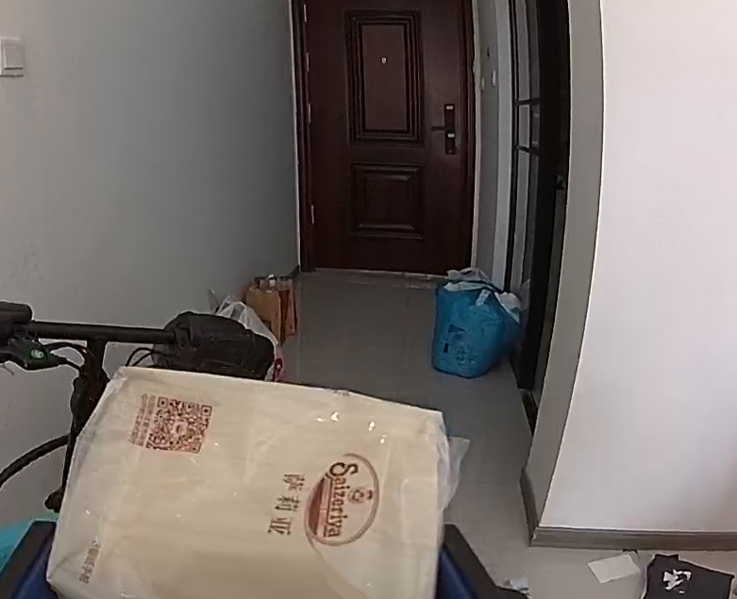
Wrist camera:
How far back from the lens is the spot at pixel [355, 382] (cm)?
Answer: Around 251 cm.
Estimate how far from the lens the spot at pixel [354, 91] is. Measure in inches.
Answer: Around 150 in.
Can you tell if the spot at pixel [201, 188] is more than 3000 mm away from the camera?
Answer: No.
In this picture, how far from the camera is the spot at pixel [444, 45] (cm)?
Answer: Around 366 cm.
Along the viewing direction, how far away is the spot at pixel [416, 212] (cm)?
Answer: Around 403 cm.
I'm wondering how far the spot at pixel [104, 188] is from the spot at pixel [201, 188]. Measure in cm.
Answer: Around 77 cm.
